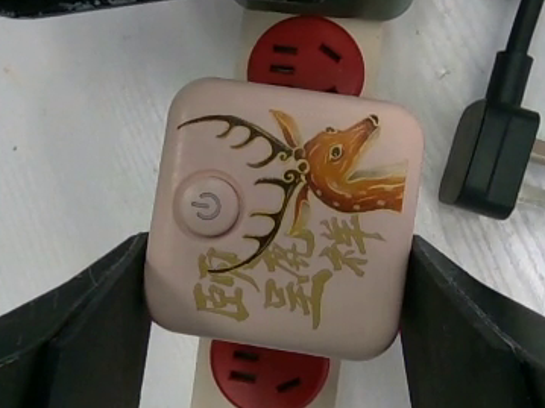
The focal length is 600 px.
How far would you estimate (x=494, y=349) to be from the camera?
0.080 meters

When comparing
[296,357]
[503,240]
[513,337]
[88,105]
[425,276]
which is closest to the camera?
[513,337]

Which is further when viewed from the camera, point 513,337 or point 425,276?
point 425,276

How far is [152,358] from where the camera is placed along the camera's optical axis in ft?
0.749

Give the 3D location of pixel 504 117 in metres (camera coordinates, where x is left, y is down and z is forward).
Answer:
(-0.069, -0.026, 0.176)

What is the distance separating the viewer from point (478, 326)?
0.288ft

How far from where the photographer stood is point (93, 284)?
0.109 meters

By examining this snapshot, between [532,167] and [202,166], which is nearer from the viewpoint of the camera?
[202,166]

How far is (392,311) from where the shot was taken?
0.419 ft

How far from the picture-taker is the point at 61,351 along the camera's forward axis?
8.6 cm

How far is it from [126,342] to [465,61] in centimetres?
15.3

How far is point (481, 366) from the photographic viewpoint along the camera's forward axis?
0.084 metres

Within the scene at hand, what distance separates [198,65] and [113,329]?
0.139 meters

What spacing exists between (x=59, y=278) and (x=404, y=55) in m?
0.157

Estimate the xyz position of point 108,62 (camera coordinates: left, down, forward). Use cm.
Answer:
(6.5, -5.6, 23.4)

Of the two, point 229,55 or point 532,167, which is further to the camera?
point 229,55

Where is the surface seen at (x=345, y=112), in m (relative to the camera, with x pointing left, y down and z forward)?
(-0.016, -0.020, 0.128)

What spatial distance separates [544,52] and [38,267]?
20.5 cm

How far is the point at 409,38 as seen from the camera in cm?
21.2

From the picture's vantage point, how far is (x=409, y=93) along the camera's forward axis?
212mm

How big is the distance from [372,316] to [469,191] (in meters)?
0.069

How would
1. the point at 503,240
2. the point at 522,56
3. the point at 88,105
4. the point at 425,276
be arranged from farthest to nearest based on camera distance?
the point at 88,105 > the point at 503,240 > the point at 522,56 > the point at 425,276

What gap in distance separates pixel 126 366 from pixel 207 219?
3.3cm
